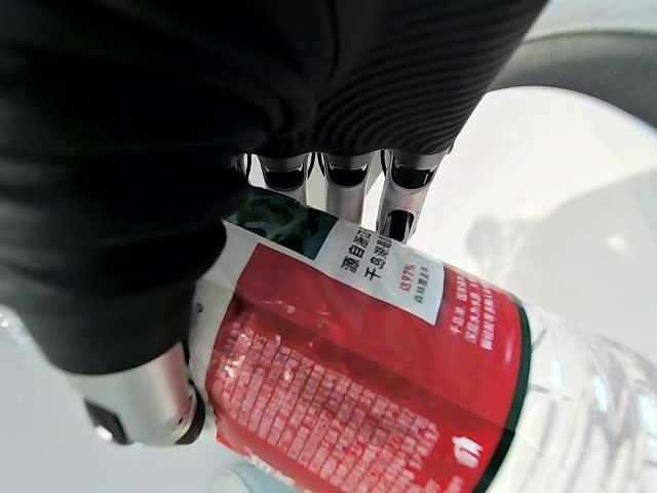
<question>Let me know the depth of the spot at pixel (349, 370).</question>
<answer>0.077 meters</answer>
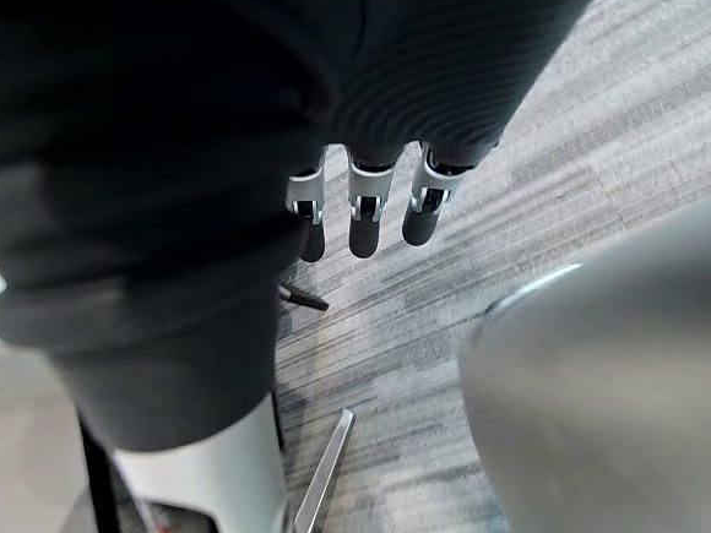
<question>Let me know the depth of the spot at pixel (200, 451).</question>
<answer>0.061 meters</answer>
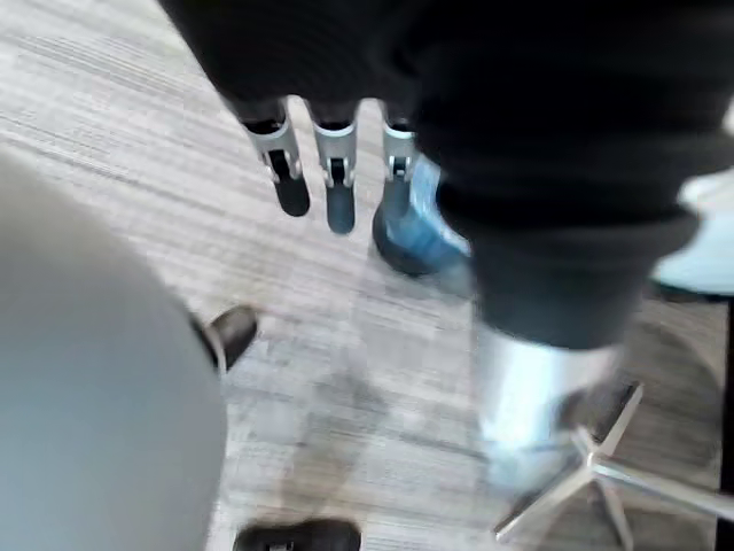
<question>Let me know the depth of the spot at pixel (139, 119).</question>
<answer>0.547 meters</answer>
